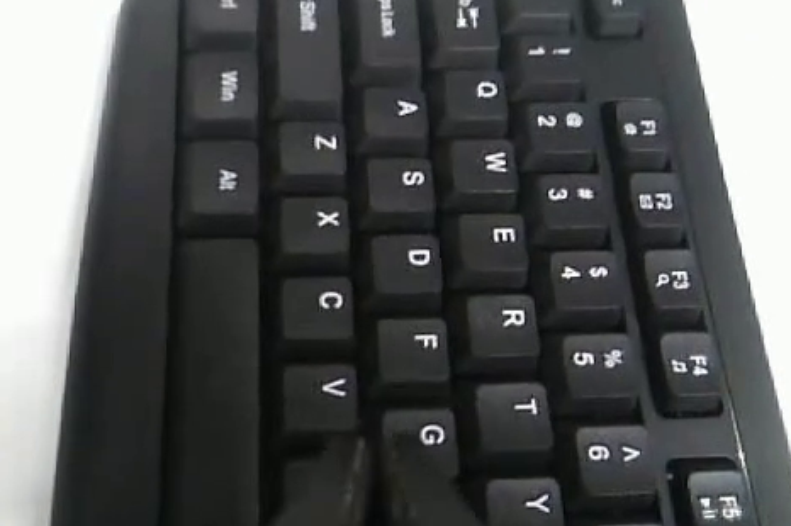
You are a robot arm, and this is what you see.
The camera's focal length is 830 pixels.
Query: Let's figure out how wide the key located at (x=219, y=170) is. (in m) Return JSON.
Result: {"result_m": 0.018}
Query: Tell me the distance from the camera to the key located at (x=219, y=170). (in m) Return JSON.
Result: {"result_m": 0.180}
